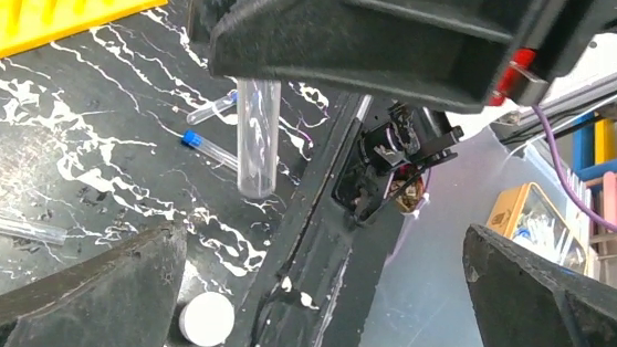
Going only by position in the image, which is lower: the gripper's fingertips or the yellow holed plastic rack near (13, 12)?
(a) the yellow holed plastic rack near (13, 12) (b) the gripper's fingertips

b

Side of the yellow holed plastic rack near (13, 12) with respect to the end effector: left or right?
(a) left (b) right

a

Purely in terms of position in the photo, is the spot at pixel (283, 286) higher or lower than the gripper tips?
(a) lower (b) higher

a

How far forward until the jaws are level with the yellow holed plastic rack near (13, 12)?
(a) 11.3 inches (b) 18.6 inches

a

